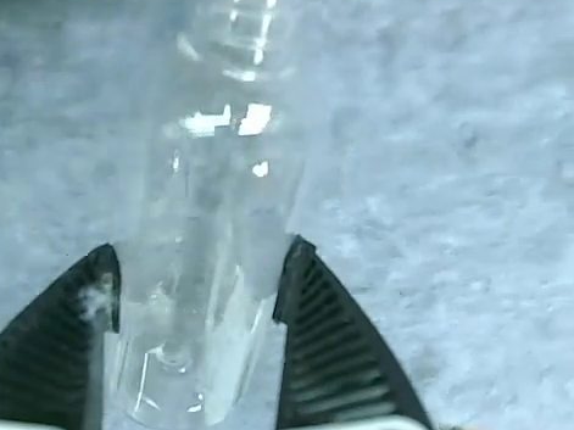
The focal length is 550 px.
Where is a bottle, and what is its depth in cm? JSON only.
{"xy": [227, 140], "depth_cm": 11.8}
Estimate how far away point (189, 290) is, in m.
0.13
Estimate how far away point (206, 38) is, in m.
0.11
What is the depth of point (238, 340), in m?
0.14
